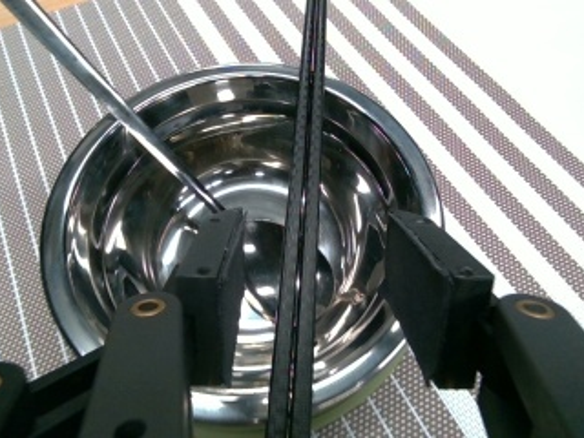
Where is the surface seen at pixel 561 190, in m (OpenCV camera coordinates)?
(0.135, -0.014, 0.201)

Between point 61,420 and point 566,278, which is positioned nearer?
point 61,420

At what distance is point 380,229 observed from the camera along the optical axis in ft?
0.526

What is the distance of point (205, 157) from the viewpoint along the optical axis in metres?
0.182

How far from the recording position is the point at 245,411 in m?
0.107

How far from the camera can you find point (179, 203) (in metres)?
0.179

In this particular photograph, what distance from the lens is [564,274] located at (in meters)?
0.181

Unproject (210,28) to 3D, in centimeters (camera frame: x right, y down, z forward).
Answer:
(-5.3, -12.5, 25.6)

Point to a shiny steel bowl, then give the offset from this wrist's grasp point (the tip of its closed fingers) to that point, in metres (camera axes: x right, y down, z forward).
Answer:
(66,196), offset (-0.087, -0.016, 0.025)

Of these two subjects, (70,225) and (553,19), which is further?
(553,19)

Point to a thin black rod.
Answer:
(307,137)

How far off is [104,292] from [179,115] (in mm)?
78

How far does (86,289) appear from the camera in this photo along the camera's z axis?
0.427 ft

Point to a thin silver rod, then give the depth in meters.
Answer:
[99,90], 0.149 meters

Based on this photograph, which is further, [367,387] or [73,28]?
[73,28]

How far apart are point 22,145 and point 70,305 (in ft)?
0.455

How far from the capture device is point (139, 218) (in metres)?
0.167

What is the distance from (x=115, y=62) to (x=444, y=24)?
0.211m

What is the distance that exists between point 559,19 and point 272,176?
8.88 inches

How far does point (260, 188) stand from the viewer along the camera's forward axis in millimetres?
191
